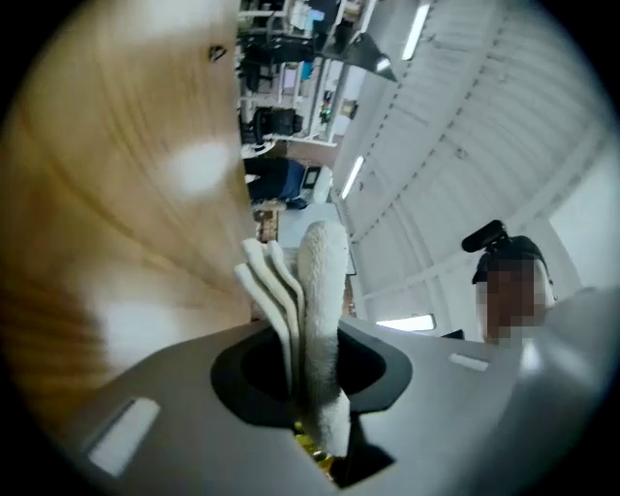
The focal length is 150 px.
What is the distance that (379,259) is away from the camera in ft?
9.827

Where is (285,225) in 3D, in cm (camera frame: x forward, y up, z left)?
(173.4, 24.5, 29.4)

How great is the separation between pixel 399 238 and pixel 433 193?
3.250ft

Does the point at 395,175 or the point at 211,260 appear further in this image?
the point at 395,175

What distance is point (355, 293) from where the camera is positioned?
319.8 centimetres

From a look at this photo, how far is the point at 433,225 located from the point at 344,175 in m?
3.109

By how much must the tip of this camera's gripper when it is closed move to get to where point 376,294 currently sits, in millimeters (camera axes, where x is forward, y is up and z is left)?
(2662, -963, -1356)

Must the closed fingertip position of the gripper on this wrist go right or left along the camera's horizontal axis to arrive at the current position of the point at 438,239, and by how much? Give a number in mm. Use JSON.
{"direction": "right", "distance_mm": 1796}

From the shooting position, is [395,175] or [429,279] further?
[395,175]

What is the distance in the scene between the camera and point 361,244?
369.6 centimetres

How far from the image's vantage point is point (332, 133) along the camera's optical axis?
2.685m

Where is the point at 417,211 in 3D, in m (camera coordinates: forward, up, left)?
(2.029, 0.548, -1.730)

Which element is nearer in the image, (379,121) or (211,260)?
(211,260)

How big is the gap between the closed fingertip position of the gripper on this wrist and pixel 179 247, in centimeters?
21.5

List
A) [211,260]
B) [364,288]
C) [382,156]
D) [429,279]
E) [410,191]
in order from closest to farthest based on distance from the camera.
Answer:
[211,260], [429,279], [410,191], [382,156], [364,288]

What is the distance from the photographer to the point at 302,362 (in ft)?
0.289

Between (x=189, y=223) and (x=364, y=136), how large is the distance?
4227mm

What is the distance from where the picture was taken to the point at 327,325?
3.37 inches

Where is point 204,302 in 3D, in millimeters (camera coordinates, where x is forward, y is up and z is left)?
(243, -113, 207)

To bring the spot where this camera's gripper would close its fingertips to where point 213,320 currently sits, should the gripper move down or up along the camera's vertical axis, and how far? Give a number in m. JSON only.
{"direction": "down", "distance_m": 0.114}

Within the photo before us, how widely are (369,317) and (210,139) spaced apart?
146.60 inches

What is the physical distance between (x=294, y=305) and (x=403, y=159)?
312.4 cm

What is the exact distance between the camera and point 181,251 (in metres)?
0.178

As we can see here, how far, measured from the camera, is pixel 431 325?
1.271m

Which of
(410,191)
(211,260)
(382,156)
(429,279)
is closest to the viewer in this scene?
(211,260)

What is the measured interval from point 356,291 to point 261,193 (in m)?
2.953

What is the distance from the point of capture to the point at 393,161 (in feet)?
7.916
